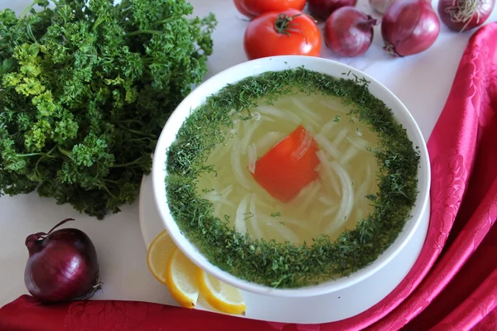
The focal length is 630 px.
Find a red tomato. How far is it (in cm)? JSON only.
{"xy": [282, 35], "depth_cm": 56.4}
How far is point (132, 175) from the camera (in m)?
0.52
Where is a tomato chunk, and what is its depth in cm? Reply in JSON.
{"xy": [288, 165], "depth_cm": 47.8}
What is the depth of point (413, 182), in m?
0.44
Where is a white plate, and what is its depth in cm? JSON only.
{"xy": [298, 305], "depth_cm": 44.7}
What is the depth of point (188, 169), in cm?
46.6
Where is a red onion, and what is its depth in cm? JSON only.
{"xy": [61, 266], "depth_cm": 47.1}
